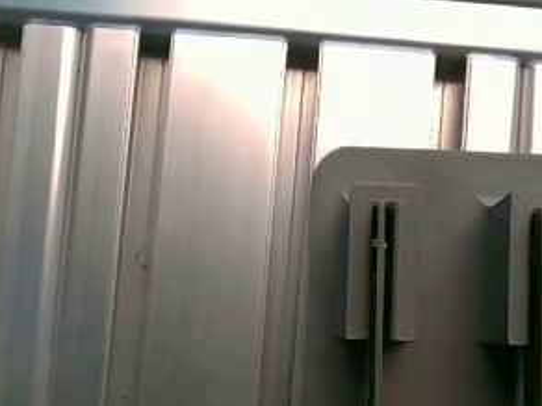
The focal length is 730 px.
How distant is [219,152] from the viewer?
20.0 cm

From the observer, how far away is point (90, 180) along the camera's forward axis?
7.97 inches

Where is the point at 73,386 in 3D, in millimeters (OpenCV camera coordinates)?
(-52, 48, 192)

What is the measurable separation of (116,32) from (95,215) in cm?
5.0

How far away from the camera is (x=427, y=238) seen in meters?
0.183

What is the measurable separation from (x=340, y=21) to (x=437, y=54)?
2.8 cm

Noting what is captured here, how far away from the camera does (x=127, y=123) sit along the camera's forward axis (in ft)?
0.673

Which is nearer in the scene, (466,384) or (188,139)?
(466,384)

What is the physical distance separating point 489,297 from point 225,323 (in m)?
0.068

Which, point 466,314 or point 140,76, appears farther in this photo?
point 140,76

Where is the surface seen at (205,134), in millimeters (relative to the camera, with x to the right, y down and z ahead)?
(-17, -18, 201)

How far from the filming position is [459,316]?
0.178 meters

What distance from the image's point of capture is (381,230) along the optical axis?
0.161 m

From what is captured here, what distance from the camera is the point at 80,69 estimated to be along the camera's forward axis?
20.9cm

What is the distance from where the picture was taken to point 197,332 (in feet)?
0.627

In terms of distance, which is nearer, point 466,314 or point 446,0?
point 466,314

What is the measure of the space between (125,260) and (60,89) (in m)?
0.050
